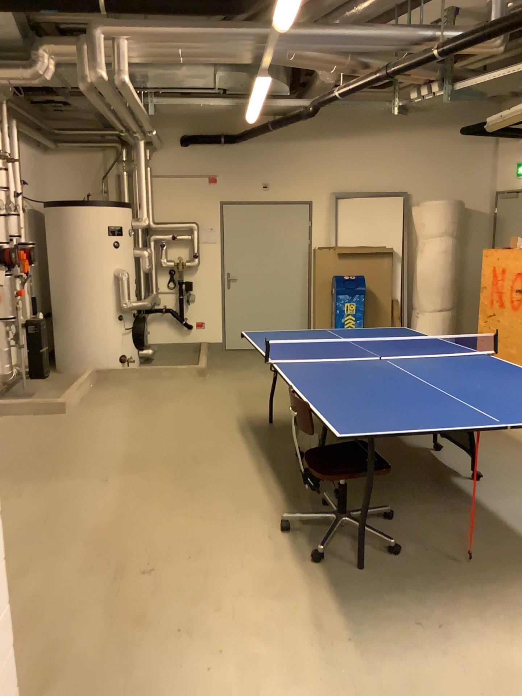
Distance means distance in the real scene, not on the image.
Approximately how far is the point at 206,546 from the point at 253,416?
6.77 feet

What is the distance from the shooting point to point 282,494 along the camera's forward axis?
3.52 meters

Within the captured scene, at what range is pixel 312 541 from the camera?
9.82 feet

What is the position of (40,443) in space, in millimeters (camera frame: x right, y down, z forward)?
(-1644, 771, 4352)

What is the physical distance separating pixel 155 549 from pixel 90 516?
1.75ft

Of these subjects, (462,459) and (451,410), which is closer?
(451,410)

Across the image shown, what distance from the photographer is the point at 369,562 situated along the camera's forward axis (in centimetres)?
279

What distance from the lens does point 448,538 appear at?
2996 millimetres

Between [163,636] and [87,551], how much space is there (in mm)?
768

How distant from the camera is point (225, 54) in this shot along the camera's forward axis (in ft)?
15.1

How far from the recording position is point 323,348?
3764 mm

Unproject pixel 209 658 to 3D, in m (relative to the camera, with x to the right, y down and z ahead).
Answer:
(-0.19, 1.18, 2.16)

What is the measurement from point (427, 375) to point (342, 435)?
1.08m

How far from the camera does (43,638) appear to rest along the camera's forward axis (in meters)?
2.27

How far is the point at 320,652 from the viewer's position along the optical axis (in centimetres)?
219

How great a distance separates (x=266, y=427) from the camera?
468 cm

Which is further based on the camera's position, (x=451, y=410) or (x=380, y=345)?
(x=380, y=345)

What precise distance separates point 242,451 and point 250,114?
111 inches

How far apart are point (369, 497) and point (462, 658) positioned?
1.35m

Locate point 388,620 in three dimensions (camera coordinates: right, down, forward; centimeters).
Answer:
(53, 114, 237)
